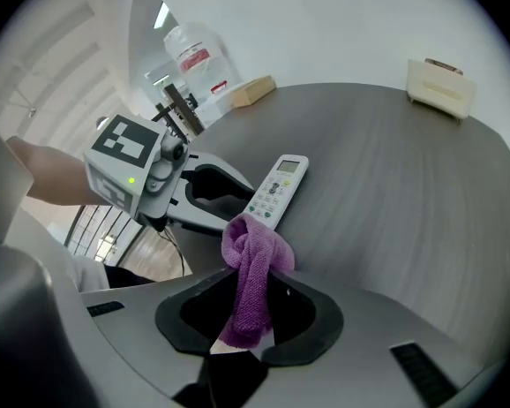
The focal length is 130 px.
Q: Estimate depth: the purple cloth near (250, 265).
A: 0.097 m
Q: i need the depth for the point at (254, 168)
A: 0.253 m
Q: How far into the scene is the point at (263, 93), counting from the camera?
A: 0.548 m
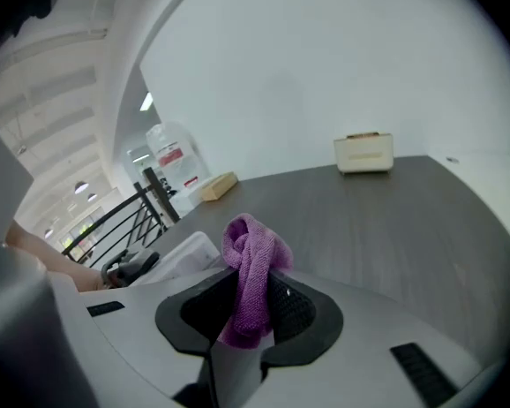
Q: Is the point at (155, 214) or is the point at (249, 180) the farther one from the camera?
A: The point at (155, 214)
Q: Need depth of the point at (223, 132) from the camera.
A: 0.723 m
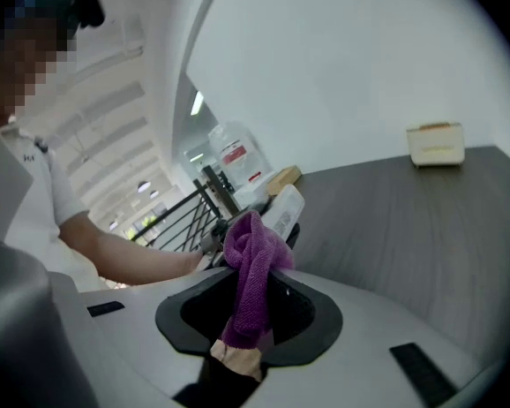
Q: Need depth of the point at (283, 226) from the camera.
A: 0.177 m
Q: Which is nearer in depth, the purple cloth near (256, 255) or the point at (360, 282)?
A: The purple cloth near (256, 255)
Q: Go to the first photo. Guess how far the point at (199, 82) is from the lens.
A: 0.541 m
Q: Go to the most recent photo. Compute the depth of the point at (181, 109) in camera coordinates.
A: 1.495 m
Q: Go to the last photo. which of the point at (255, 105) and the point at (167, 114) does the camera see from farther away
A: The point at (167, 114)
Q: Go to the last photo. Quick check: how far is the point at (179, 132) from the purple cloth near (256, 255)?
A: 2.866 m
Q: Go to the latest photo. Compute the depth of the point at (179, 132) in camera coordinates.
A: 2.140 m
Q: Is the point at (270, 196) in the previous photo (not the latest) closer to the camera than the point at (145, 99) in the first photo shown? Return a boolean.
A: True
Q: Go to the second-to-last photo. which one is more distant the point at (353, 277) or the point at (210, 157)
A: The point at (210, 157)
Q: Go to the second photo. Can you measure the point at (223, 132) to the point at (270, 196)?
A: 0.507 m
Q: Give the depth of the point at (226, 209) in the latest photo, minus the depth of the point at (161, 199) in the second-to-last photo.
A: 0.562 m
